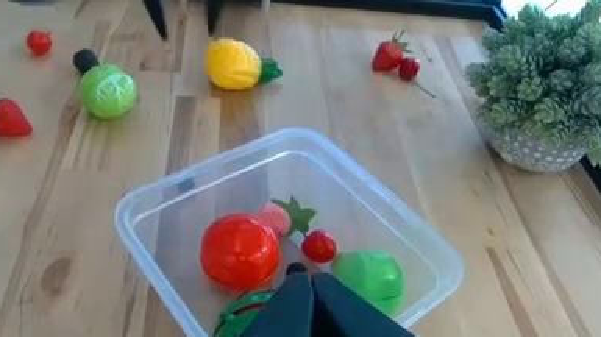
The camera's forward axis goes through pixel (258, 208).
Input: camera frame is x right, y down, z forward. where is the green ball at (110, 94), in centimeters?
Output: (-14.1, -10.1, 45.1)
